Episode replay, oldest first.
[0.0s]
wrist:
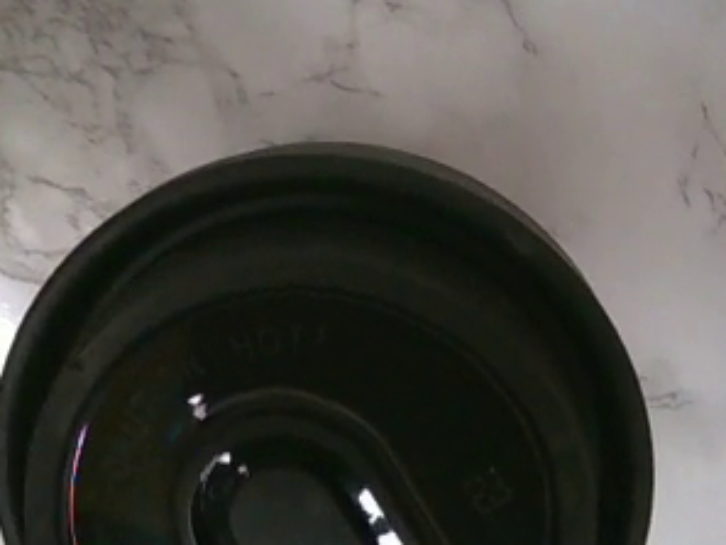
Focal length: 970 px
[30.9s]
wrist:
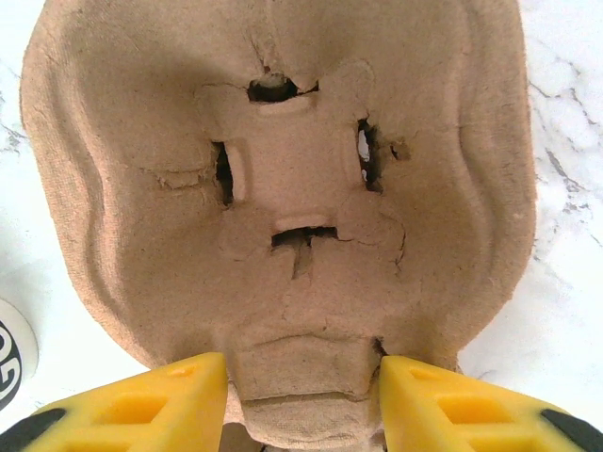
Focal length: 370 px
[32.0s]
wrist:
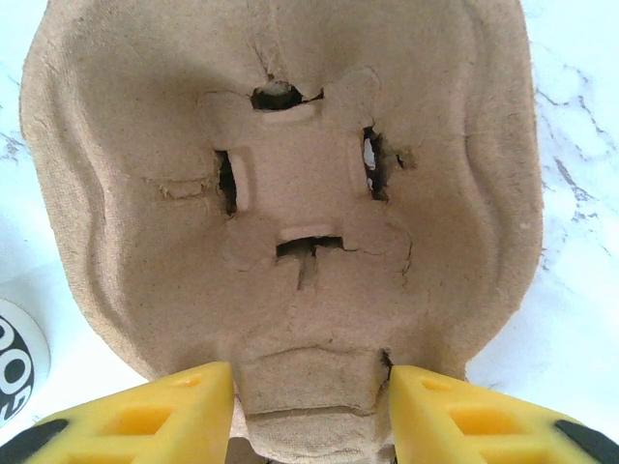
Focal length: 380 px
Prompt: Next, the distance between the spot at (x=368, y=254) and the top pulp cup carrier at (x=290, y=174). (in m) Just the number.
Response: 0.036

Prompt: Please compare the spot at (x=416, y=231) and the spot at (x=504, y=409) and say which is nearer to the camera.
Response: spot at (x=504, y=409)

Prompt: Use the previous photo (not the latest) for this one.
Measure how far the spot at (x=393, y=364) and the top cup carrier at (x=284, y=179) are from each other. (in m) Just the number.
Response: 0.067

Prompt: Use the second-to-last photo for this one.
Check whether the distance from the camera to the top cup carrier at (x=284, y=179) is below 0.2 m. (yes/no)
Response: Yes

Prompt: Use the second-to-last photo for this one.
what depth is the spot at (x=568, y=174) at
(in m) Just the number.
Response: 0.146

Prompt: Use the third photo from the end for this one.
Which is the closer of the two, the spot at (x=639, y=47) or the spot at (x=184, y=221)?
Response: spot at (x=184, y=221)

